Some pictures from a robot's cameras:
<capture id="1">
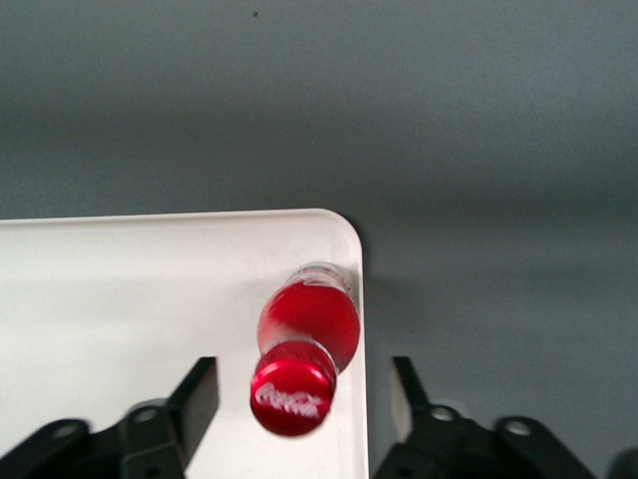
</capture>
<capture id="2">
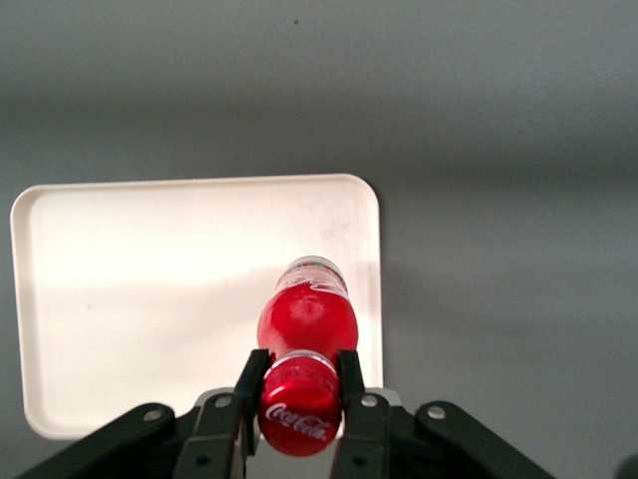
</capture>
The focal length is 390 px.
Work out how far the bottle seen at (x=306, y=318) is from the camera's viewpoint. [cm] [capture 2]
Roughly 16.0cm
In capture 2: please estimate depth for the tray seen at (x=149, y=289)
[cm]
Roughly 39.8cm
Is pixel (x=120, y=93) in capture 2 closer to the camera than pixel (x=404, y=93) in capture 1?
No
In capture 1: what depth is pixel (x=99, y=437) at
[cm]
Roughly 10.2cm
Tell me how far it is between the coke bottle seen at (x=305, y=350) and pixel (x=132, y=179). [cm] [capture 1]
Roughly 24.3cm
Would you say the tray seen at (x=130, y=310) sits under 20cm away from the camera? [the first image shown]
No
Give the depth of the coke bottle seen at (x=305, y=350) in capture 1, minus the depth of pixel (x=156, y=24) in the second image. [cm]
-25.9cm
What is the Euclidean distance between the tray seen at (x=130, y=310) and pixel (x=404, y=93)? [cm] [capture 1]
Roughly 27.9cm
